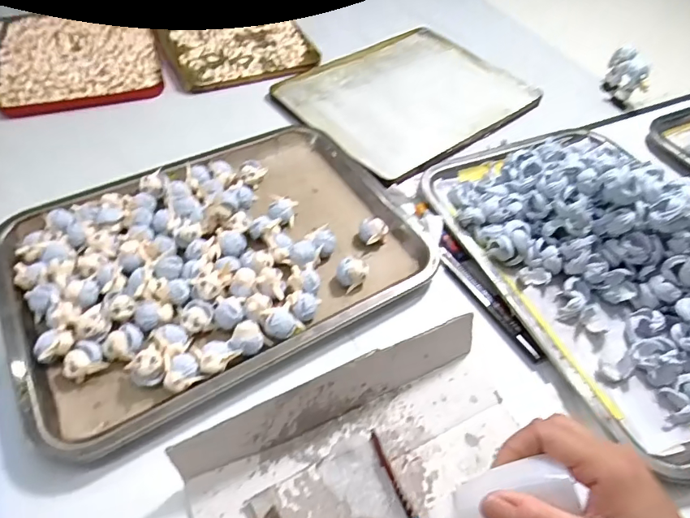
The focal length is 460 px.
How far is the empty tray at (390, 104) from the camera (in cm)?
61.5
